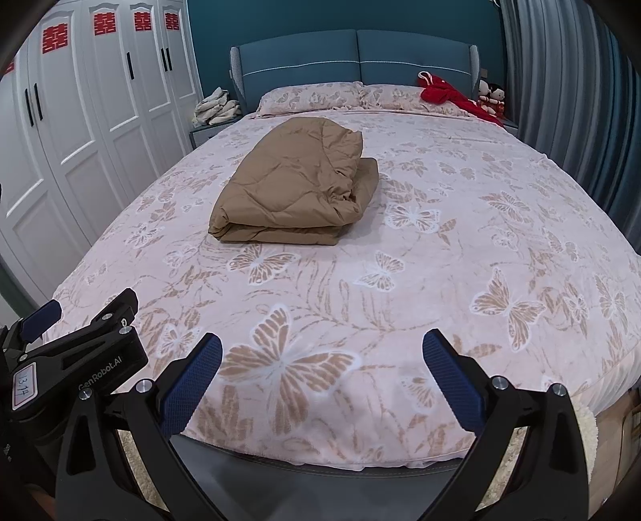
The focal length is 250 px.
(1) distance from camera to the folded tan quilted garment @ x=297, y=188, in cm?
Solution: 36.1
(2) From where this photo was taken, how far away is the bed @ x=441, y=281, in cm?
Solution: 31.3
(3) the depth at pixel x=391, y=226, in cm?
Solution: 41.3
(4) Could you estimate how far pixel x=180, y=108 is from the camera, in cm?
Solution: 147.4
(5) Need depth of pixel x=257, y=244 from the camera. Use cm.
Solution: 41.3
